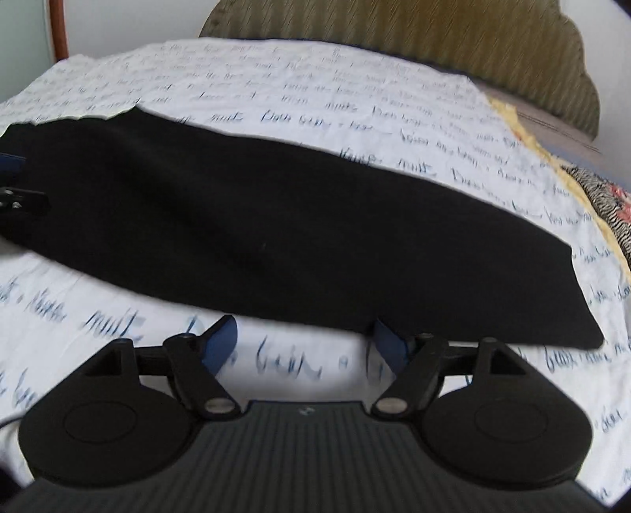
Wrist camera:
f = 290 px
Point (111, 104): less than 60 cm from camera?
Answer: Yep
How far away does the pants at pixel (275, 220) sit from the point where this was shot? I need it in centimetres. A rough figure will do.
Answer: 21 cm
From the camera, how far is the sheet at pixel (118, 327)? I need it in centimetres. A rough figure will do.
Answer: 15 cm
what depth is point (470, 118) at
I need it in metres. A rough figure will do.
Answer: 0.45 m
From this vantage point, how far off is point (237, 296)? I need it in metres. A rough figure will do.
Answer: 0.17 m
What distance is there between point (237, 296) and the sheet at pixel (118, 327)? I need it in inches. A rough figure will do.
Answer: 3 in
